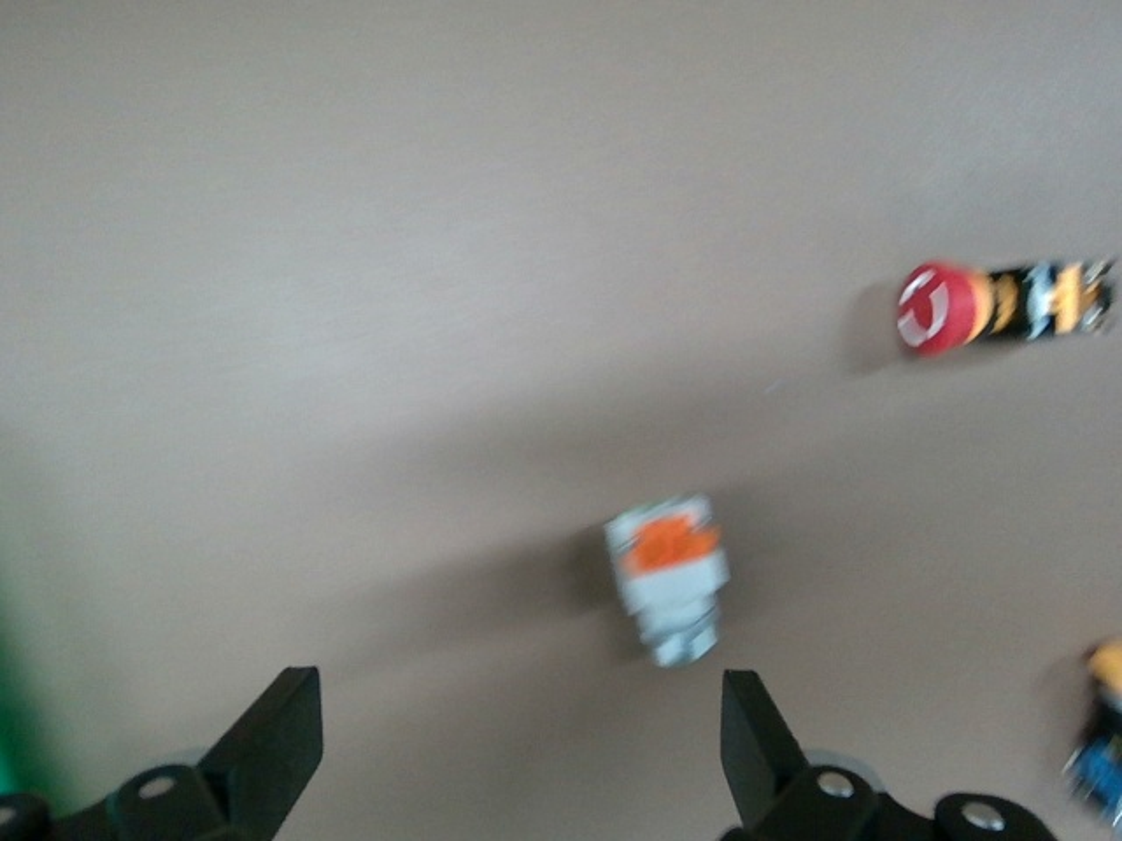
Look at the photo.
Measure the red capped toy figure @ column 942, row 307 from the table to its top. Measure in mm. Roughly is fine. In this pose, the height of the red capped toy figure @ column 942, row 307 is 28 millimetres.
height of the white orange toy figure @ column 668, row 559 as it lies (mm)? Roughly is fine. The white orange toy figure @ column 668, row 559 rises 26 millimetres from the table.
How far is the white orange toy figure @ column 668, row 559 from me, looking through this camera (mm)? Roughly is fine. The estimated depth of the white orange toy figure @ column 668, row 559 from the camera is 274 millimetres.
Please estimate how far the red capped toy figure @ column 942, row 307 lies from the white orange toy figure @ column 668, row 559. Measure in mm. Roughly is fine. The Euclidean distance from the red capped toy figure @ column 942, row 307 to the white orange toy figure @ column 668, row 559 measures 151 millimetres.
